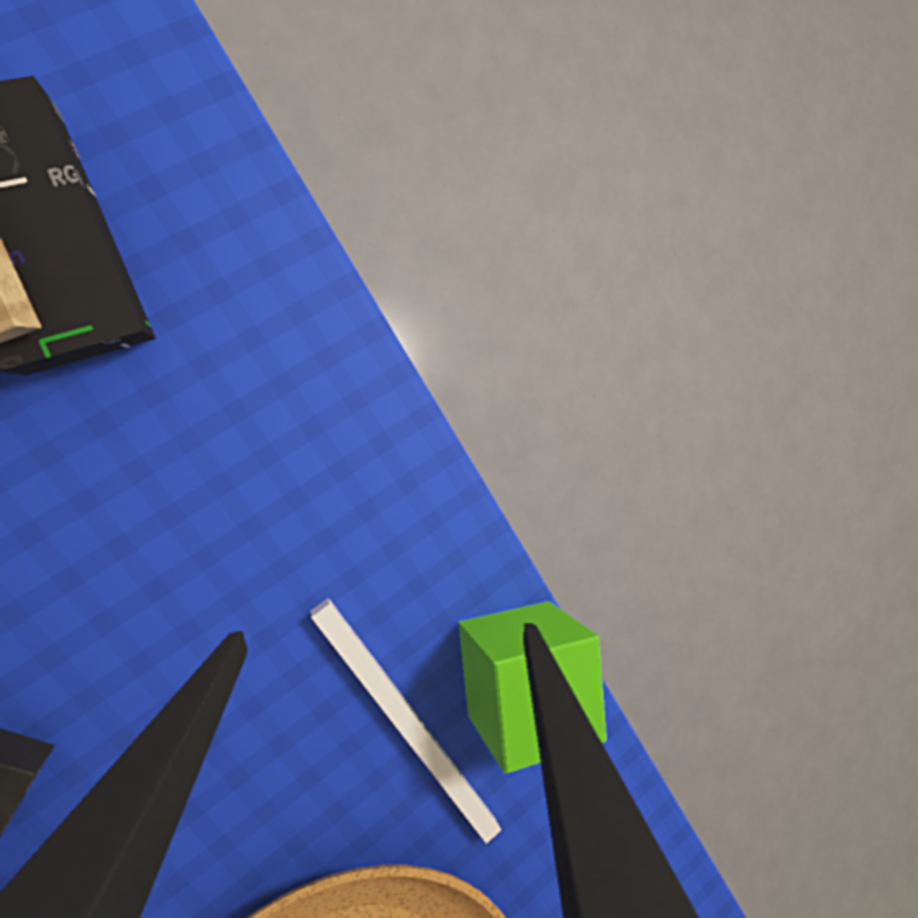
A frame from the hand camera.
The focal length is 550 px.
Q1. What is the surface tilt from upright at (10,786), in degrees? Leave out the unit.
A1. 90

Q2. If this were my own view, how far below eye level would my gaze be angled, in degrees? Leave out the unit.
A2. 72

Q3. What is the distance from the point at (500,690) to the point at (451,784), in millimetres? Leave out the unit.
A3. 77

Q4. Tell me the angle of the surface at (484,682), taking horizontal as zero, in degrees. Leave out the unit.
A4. 90

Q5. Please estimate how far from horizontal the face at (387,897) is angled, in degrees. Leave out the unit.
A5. 20

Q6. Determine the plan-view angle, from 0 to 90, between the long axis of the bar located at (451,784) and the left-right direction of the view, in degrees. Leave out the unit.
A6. 57

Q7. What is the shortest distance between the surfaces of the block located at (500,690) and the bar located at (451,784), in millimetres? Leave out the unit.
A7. 19

